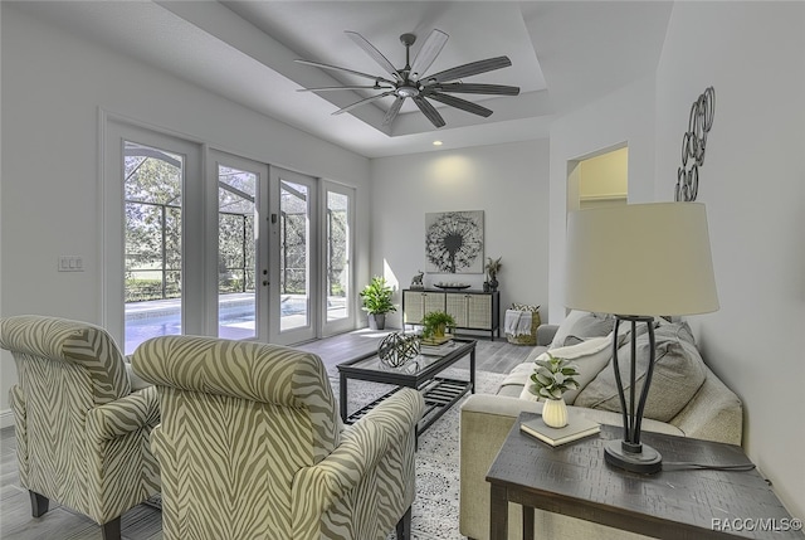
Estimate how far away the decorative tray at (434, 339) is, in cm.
343.4
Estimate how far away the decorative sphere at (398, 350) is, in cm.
291.6
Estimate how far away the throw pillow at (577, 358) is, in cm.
176.5
